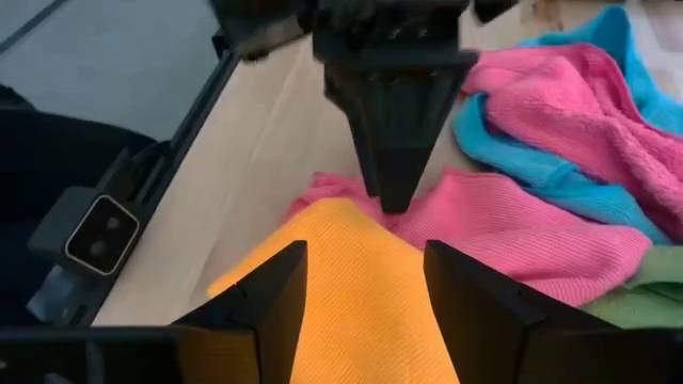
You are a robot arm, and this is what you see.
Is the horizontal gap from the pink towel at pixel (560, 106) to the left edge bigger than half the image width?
Yes.
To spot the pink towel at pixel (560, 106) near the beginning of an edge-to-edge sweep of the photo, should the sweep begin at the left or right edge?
Right.
